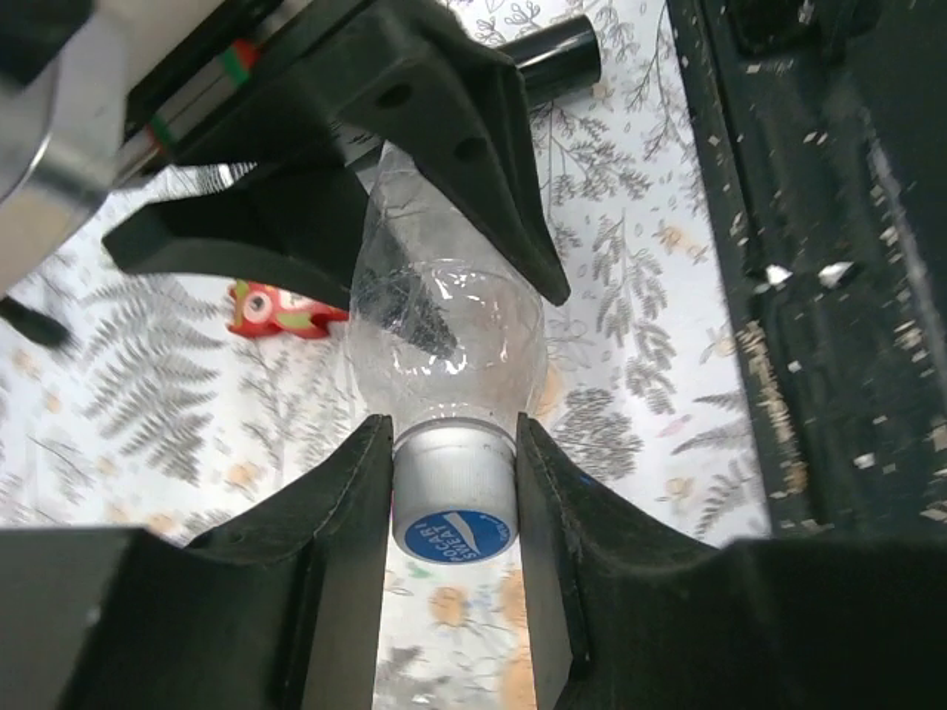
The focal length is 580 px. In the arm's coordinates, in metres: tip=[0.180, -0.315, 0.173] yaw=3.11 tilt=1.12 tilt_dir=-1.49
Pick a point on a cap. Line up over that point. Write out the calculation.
Cap: at (455, 487)
Where the gripper would land: (456, 430)
Offset right in the picture ~ 0.003 m
Offset up in the picture ~ -0.015 m
Picture right, in the arm's axes = (cos(yaw), sin(yaw)) = (cos(3.11), sin(3.11)) = (-1.000, 0.032)
Picture up, in the arm's axes = (-sin(yaw), cos(yaw)) = (-0.032, -1.000)
Move = offset right * picture right + offset up * picture up = 0.003 * (-1.000, 0.032) + (-0.015) * (-0.032, -1.000) = (-0.003, 0.015) m
Goal = tip + move = (0.180, -0.315) + (-0.003, 0.015) = (0.177, -0.300) m
Length of the move = sqrt((-0.003)**2 + 0.015**2) = 0.015 m
Lined up before the move (within 0.02 m)? 0.015 < 0.02, so yes
